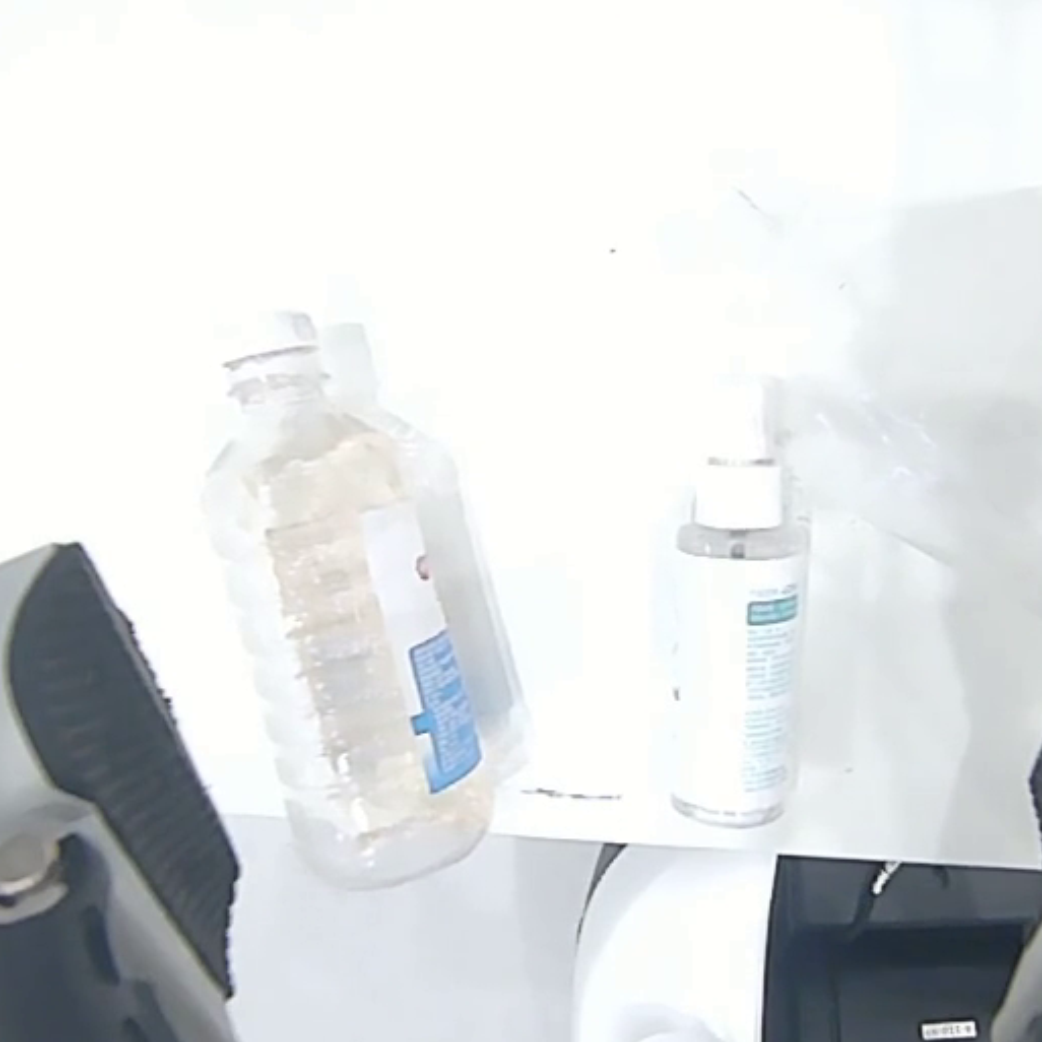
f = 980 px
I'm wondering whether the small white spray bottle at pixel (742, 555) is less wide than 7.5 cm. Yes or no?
Yes
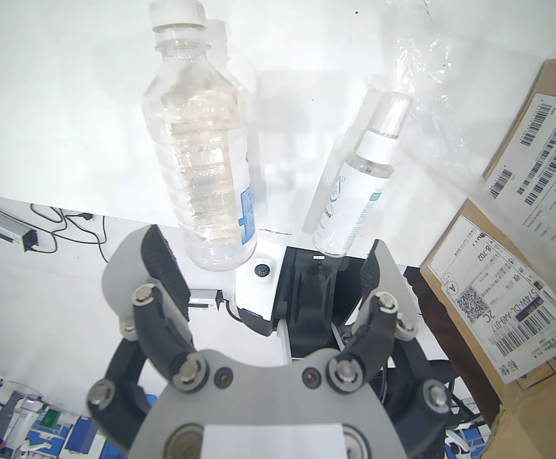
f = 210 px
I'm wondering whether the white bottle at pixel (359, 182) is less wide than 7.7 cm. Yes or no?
Yes
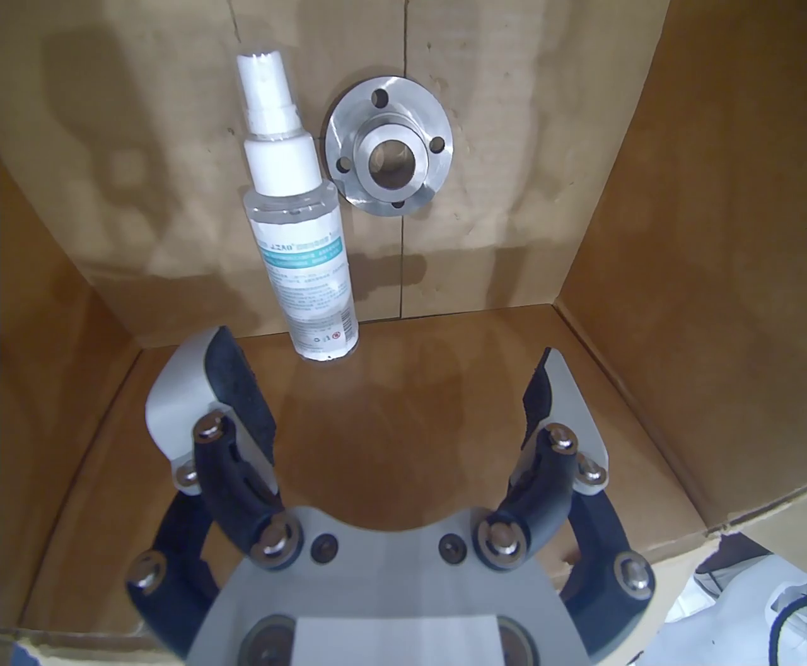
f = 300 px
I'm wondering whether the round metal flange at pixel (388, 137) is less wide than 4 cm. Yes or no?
No
